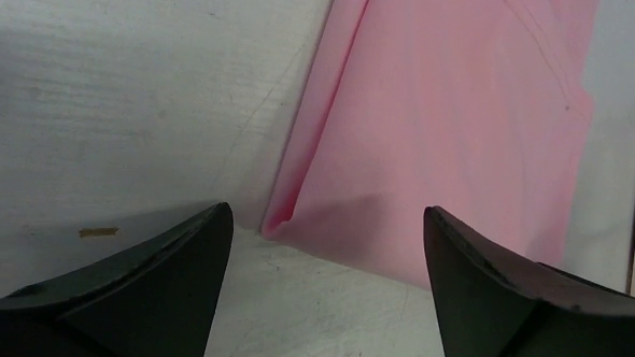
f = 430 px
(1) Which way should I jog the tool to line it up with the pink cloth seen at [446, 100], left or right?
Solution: Right
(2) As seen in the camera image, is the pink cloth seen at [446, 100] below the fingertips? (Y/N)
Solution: N
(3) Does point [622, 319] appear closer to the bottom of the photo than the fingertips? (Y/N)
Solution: Y
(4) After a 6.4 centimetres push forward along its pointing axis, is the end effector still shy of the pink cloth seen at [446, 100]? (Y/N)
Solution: Y
